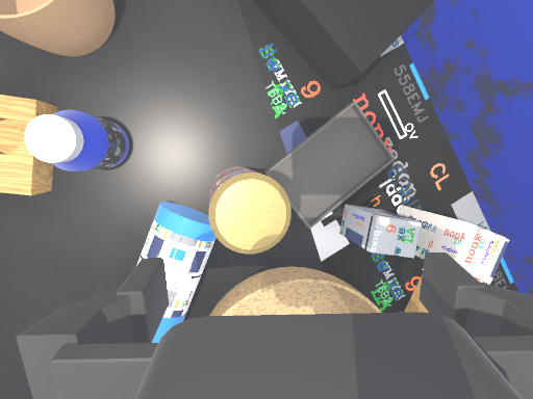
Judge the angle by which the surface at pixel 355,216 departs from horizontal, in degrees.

roughly 90°

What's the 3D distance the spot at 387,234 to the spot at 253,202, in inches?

roughly 5.6 in

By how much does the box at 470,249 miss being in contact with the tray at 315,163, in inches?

roughly 1.9 in

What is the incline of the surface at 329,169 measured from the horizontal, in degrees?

roughly 0°

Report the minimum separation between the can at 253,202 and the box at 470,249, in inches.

roughly 5.8 in

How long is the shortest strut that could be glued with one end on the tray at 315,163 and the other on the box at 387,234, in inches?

roughly 0.3 in

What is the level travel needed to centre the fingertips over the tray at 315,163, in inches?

roughly 3.8 in

